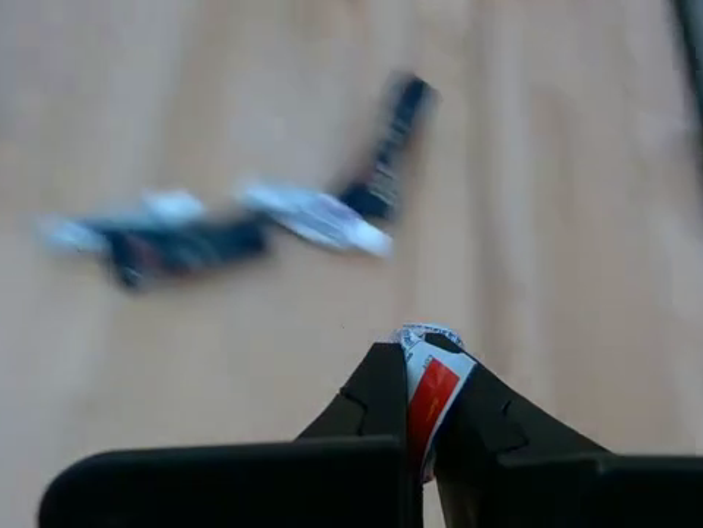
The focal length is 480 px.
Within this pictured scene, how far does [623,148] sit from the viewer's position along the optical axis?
370mm

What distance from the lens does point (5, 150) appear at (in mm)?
342

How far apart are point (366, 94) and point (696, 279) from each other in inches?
11.17

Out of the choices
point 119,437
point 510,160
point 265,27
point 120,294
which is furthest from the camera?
point 265,27

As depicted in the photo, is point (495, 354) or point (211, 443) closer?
point (211, 443)

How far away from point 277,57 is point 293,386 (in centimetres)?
25.6

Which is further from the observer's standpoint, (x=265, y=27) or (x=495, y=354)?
(x=265, y=27)

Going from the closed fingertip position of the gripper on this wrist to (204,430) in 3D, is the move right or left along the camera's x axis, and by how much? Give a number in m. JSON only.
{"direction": "left", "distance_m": 0.103}

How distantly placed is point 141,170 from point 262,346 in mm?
155

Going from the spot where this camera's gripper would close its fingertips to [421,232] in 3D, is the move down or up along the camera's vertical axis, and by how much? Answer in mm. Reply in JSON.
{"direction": "up", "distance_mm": 43}

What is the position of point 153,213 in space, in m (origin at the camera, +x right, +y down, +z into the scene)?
(-0.129, -0.033, 0.315)

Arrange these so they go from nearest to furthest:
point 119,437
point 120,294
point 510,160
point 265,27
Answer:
point 119,437
point 120,294
point 510,160
point 265,27

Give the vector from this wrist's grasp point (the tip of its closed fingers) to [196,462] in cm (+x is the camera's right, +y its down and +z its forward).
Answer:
(-2.6, -0.5, -7.3)

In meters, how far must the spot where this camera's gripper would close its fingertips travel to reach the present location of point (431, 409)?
0.030

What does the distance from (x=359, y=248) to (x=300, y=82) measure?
0.148 metres

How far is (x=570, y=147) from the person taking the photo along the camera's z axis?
1.207 feet

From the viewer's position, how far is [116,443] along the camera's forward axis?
28.0 centimetres

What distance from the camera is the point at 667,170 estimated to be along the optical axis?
0.365m

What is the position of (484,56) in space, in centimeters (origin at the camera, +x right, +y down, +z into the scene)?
(11.2, -17.4, 39.4)

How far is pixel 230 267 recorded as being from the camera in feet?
1.051

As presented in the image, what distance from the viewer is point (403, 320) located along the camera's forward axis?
0.314m

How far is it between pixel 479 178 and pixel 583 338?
136 mm

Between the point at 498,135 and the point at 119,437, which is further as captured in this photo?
the point at 498,135

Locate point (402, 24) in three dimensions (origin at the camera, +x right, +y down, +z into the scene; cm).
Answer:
(4.3, -20.3, 40.1)

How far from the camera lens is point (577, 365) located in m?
0.309

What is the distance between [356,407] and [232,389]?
242mm

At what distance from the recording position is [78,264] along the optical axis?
31.6 cm
